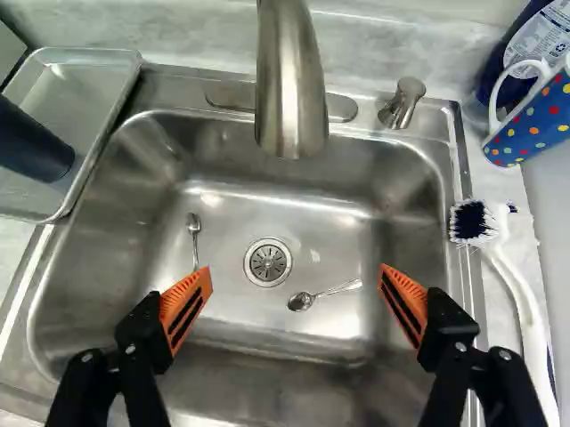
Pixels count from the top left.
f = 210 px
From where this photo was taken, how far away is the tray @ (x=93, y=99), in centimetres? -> 36
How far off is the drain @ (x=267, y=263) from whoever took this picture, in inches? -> 20
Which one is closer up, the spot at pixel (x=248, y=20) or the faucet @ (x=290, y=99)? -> faucet @ (x=290, y=99)
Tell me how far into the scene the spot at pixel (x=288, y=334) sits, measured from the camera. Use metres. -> 0.45
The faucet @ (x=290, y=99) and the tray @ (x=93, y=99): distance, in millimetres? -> 446
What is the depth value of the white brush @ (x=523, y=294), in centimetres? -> 26
